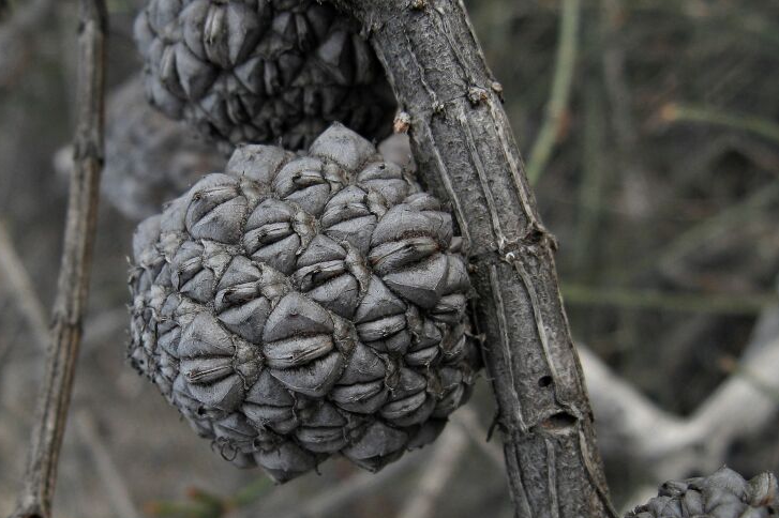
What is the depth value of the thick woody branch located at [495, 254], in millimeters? 96 millimetres
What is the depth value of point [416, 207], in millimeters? 93 millimetres
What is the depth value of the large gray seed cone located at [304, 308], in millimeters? 89 millimetres
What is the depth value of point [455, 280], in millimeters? 92 millimetres
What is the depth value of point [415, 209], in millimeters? 92 millimetres
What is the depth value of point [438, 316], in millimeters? 92 millimetres
